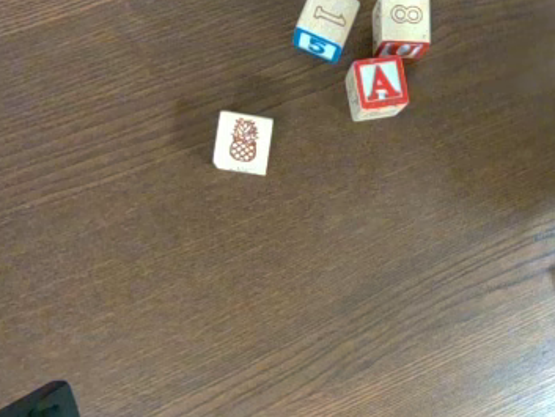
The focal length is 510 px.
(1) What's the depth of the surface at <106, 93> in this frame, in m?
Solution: ~0.33 metres.
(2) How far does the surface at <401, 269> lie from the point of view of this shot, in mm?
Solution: ~323 millimetres.
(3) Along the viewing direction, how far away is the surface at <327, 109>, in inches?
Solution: ~13 inches.
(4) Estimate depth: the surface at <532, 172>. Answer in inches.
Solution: ~13 inches.
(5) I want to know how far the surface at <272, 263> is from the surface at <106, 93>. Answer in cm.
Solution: ~15 centimetres.
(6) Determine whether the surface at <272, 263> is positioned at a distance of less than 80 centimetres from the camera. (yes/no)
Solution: Yes.
